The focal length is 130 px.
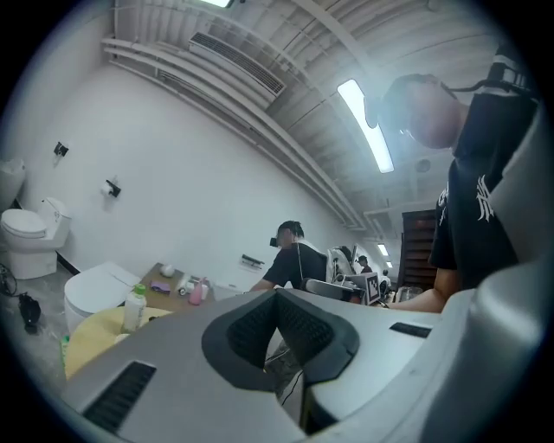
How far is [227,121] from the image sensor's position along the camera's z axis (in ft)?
4.72

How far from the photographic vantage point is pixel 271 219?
1.80 m

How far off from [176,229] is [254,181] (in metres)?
1.11

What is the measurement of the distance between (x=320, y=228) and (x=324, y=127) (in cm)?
170.3

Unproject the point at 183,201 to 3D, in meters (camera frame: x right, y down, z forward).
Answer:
(-0.964, -0.211, 1.190)

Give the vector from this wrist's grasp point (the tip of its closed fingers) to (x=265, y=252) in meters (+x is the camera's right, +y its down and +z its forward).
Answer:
(-0.160, 0.358, 1.603)

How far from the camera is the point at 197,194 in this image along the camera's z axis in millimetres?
1278

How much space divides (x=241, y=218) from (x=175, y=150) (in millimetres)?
1113

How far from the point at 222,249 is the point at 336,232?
235.5 cm

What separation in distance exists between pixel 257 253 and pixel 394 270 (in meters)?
6.06

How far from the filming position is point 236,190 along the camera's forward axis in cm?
154.1

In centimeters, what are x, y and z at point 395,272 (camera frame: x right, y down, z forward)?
(502.3, 219.5, 422.4)

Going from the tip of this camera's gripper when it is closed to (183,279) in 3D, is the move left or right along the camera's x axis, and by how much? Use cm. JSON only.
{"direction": "left", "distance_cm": 80.6}

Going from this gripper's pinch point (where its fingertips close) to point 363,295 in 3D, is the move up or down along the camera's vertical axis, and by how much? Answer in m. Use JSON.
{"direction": "down", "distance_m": 0.097}

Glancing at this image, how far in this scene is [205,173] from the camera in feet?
4.36

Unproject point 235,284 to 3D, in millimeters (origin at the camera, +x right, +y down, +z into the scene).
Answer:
(-489, 754, 1445)

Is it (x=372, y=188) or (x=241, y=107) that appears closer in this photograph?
(x=241, y=107)

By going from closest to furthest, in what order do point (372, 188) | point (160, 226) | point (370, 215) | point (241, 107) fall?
point (160, 226) < point (241, 107) < point (372, 188) < point (370, 215)

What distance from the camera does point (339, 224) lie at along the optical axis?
9.385ft

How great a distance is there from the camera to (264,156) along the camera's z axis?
180.7 cm

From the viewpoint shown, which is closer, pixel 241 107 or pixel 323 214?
pixel 241 107

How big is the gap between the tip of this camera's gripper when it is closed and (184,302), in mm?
949

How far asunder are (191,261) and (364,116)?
7.252ft

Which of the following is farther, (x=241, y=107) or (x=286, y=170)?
(x=286, y=170)

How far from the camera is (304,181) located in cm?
201.0

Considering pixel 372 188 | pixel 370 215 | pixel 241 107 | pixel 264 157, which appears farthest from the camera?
pixel 370 215

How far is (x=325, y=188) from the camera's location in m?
2.04
